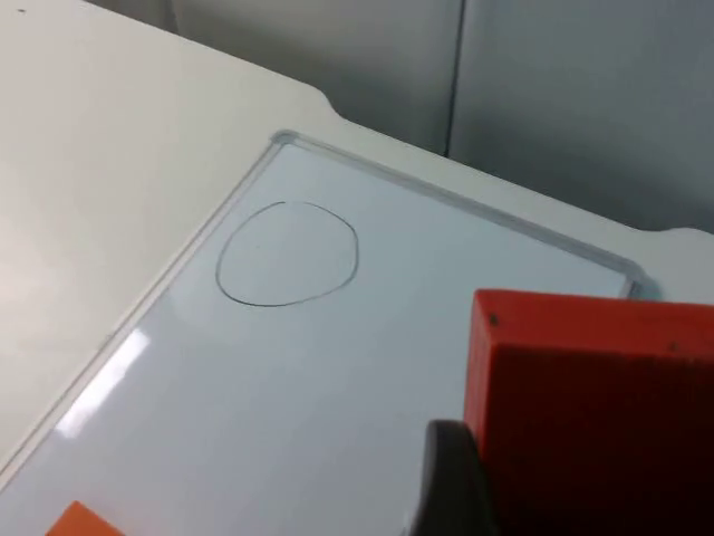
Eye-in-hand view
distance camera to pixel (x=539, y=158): 0.74m.
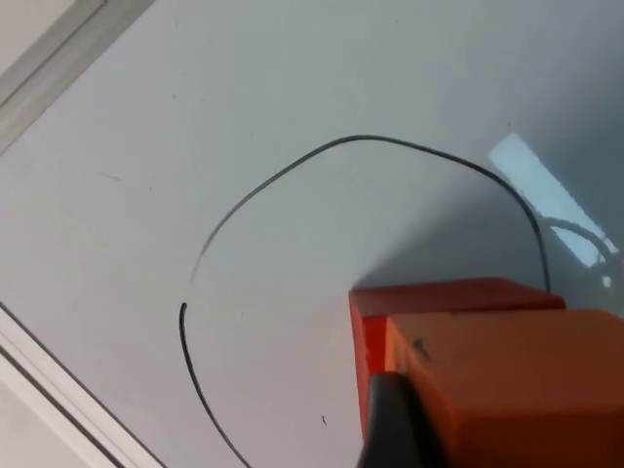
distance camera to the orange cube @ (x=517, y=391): 0.10m.
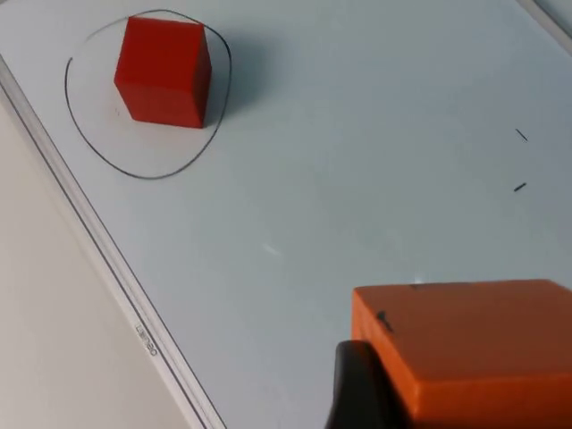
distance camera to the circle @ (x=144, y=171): 0.38m.
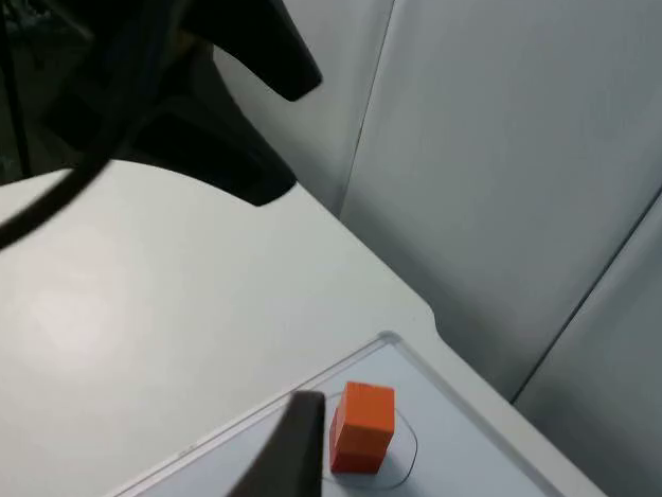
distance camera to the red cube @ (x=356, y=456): 0.64m.
